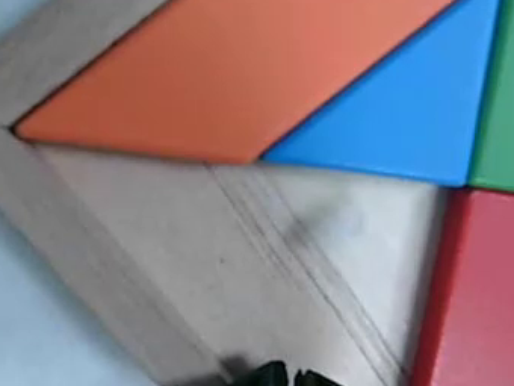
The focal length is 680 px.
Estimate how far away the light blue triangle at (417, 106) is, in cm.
11.8
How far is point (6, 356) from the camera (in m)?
0.118
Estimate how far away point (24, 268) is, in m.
0.115
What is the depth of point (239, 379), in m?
0.117
